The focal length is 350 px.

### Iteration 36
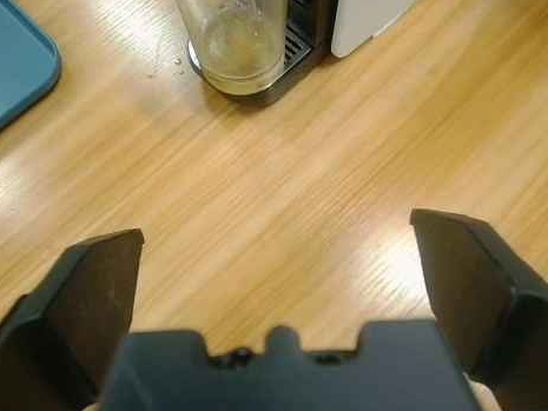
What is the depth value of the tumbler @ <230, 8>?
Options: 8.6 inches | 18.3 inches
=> 8.6 inches

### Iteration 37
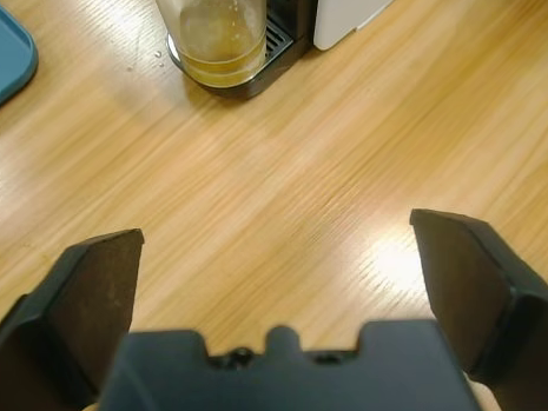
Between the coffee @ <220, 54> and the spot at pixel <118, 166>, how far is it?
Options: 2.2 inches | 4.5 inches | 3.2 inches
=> 4.5 inches

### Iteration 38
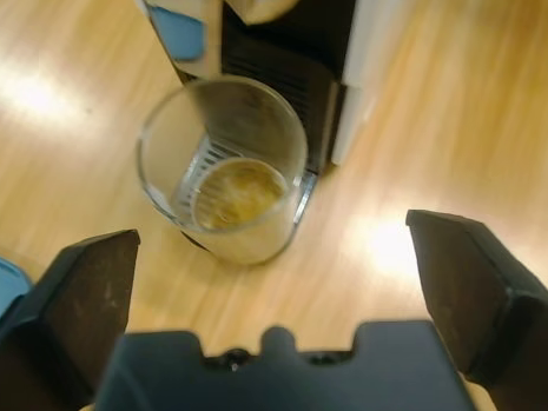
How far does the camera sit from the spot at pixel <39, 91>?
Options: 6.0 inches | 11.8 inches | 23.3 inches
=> 11.8 inches

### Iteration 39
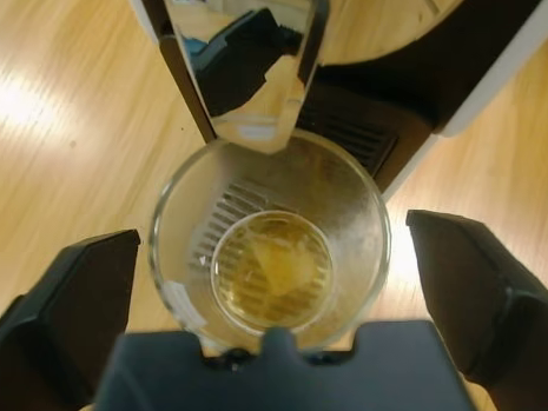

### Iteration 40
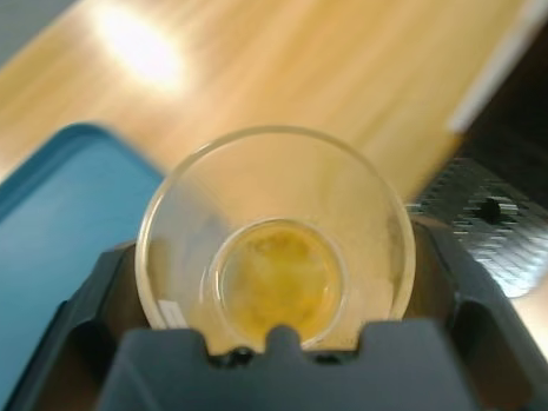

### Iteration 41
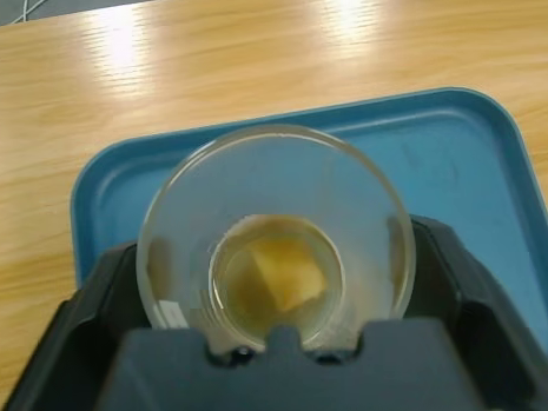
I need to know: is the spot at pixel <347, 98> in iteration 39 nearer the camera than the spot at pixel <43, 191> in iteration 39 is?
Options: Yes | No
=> Yes
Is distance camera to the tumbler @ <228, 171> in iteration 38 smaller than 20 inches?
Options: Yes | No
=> Yes
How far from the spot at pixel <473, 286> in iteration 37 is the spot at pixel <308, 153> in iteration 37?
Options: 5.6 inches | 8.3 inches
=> 8.3 inches
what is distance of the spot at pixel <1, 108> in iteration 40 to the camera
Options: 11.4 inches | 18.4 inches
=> 11.4 inches
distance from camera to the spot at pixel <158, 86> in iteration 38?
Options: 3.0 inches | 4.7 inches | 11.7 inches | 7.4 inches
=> 11.7 inches
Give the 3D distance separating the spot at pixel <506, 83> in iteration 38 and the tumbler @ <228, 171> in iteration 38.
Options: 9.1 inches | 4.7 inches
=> 9.1 inches
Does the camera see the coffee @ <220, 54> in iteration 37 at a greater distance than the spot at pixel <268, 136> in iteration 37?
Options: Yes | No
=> No
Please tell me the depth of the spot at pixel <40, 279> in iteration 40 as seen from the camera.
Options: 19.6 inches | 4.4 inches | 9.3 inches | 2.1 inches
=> 9.3 inches
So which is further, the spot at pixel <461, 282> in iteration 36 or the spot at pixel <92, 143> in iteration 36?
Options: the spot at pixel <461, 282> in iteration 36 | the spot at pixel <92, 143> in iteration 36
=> the spot at pixel <92, 143> in iteration 36
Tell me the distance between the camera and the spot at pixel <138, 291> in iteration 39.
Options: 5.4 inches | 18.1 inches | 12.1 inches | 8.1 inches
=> 8.1 inches
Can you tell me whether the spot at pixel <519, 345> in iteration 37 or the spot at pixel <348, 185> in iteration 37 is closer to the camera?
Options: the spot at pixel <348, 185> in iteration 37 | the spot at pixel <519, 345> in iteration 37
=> the spot at pixel <519, 345> in iteration 37
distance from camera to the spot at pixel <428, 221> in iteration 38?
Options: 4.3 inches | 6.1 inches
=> 4.3 inches
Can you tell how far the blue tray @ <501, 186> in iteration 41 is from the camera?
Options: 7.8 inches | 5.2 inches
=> 7.8 inches
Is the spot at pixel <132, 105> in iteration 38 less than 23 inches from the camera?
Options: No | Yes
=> Yes
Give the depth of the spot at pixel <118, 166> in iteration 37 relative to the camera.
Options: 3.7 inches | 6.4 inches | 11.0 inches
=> 11.0 inches
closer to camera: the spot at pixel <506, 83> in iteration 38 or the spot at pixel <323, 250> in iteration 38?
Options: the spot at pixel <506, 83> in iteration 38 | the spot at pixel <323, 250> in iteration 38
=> the spot at pixel <323, 250> in iteration 38
